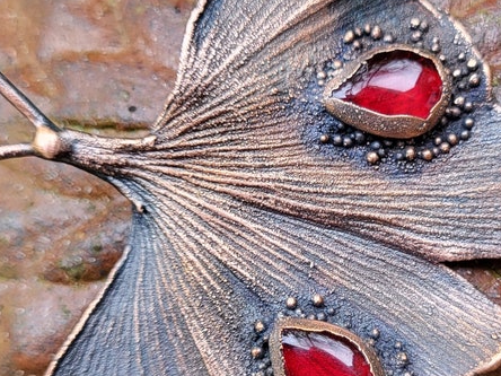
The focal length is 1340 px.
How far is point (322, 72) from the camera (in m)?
0.137
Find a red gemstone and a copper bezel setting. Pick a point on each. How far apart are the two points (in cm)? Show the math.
Red gemstone: at (395, 86), depth: about 13.4 cm
Copper bezel setting: at (380, 119), depth: about 13.4 cm
Gap across the image: about 0.4 cm
Depth gap = 13.4 - 13.4 = 0.0 cm
Distance = sqrt(gap across the image^2 + depth gap^2) = sqrt(0.4^2 + 0.0^2) = 0.4 cm
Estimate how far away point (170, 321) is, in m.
0.136
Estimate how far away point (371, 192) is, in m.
0.135
